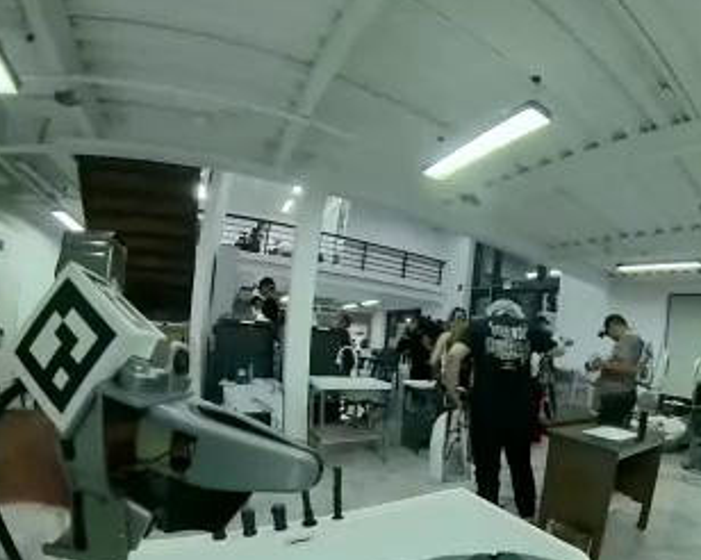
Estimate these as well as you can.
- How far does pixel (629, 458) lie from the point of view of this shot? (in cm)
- I'd estimate 153.7 centimeters.
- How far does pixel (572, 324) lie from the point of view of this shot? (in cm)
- I'd estimate 419.4 centimeters.
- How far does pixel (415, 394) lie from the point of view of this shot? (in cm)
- I'd estimate 362.8 centimeters.
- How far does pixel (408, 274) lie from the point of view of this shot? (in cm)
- I'd estimate 571.5 centimeters.
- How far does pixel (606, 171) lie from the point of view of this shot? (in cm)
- I'd estimate 217.1 centimeters.
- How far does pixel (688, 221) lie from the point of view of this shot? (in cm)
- I'd estimate 247.3 centimeters.
